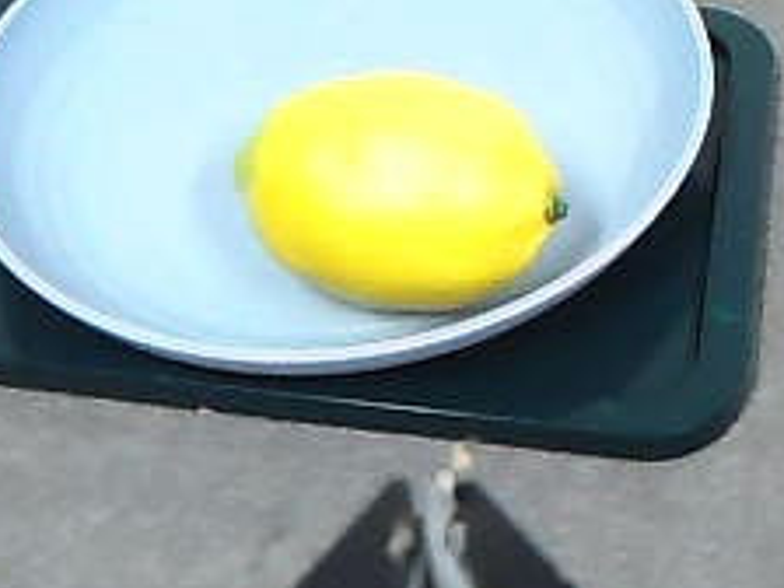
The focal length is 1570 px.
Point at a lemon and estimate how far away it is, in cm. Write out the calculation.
Pixel: (404, 190)
Edge pixels: (243, 192), (561, 192)
Size in pixels = 561 - 243 = 318 px
True size ≈ 7.3 cm
Depth = focal length * true size / size in pixels = 1570 * 7.3 / 318 = 36.0 cm
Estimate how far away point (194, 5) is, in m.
0.460
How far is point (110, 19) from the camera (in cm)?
45.1
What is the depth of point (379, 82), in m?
0.362
